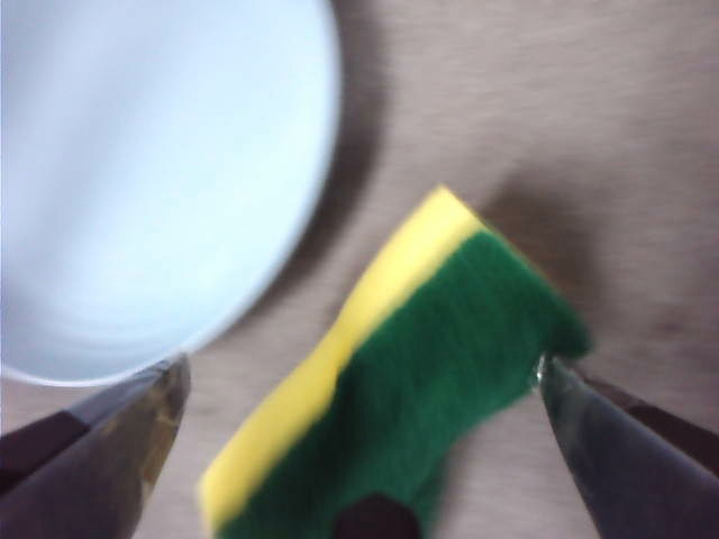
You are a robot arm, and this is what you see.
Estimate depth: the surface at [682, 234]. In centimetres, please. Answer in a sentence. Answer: The surface at [682, 234] sits 15.4 cm from the camera.
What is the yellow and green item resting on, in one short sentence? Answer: It is resting on a grey-brown surface.
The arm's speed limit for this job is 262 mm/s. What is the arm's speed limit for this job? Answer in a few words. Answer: 262 mm/s
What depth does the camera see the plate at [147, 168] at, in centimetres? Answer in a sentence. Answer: In this image, the depth of the plate at [147, 168] is roughly 20.1 cm.
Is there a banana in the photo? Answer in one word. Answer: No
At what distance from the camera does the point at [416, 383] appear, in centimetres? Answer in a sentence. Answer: Measured from the camera, the point at [416, 383] is 13.3 cm away.
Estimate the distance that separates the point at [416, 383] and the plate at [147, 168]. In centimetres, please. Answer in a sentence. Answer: The segment joining the point at [416, 383] and the plate at [147, 168] has a length of 13.9 cm.
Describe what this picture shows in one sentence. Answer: A blurry close-up from a gripper camera shows a yellow and green sponge-like item beside a pale, round dish on a grey-brown surface.
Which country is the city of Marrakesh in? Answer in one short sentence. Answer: Marrakesh is in Morocco.
